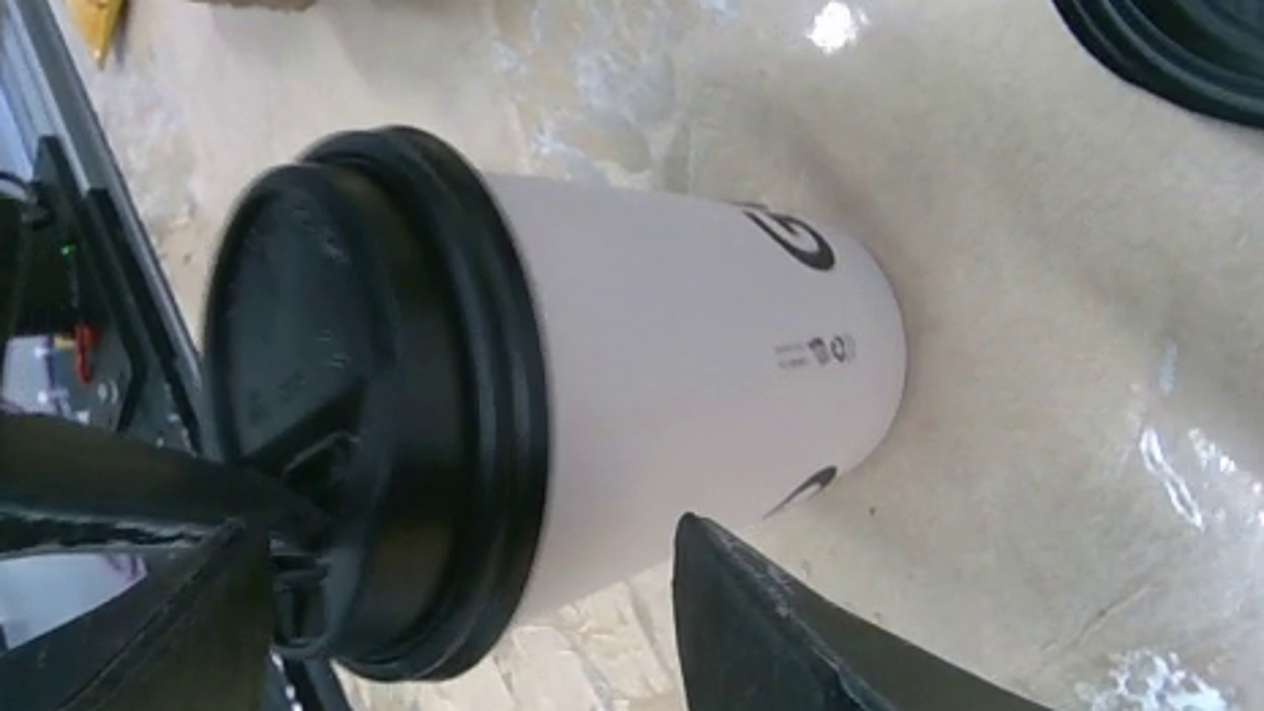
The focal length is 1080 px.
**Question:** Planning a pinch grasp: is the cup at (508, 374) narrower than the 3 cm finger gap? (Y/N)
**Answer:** N

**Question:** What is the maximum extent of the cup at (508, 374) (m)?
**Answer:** roughly 0.109 m

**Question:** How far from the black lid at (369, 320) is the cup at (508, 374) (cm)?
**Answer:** roughly 2.1 cm

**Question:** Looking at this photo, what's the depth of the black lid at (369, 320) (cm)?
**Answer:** roughly 14.8 cm

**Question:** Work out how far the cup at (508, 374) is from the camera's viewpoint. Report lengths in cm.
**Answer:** roughly 14.2 cm

